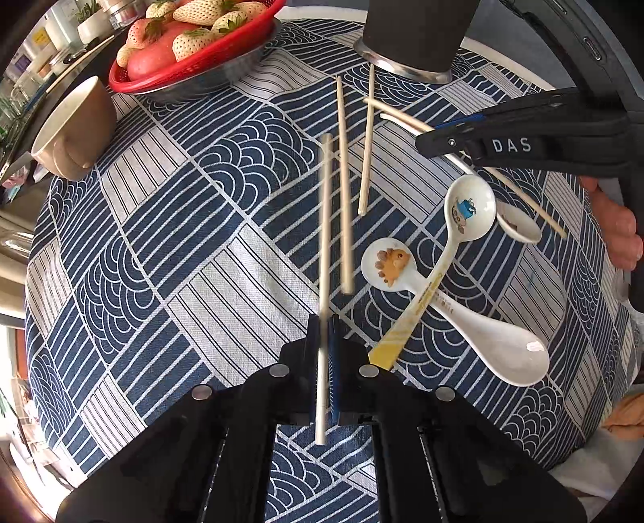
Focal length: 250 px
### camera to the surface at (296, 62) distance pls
18.7 cm

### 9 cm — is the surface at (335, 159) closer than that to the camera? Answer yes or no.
No

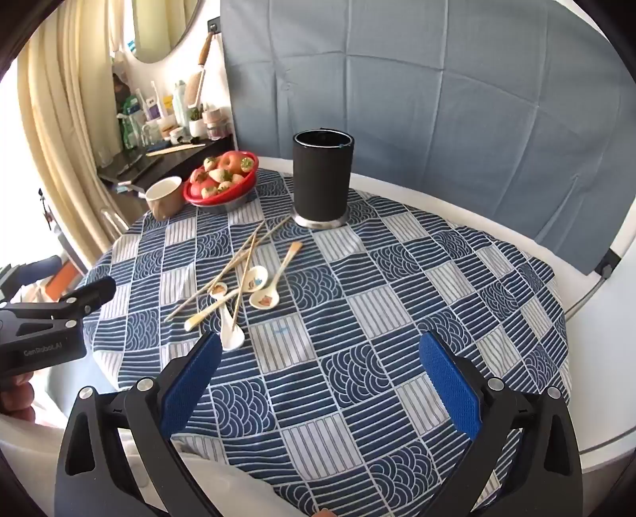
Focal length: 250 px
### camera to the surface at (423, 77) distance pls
34.8 cm

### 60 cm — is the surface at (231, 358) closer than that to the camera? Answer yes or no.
Yes

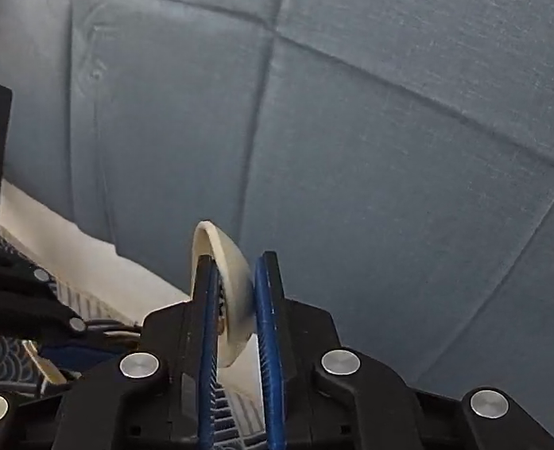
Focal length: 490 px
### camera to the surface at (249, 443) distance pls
42.1 cm

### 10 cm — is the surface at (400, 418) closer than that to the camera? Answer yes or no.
Yes

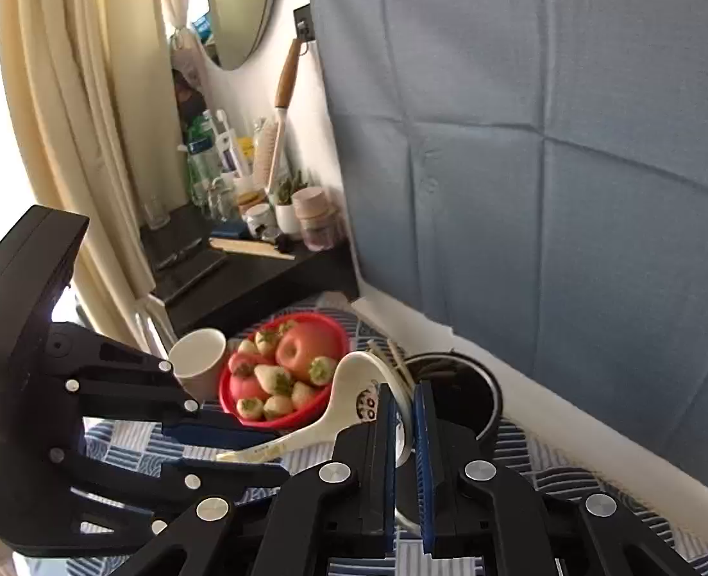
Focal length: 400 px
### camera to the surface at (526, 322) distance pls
42.7 cm

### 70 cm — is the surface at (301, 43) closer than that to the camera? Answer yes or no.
Yes

